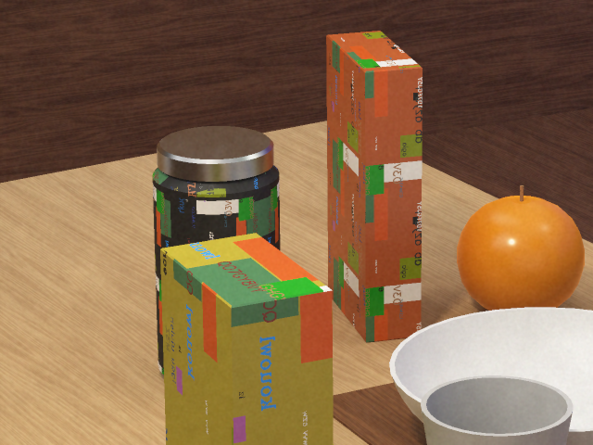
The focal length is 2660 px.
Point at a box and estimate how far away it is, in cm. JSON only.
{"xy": [374, 184], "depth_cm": 166.1}
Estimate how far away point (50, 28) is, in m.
4.560
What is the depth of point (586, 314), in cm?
161.5
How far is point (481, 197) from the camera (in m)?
1.961
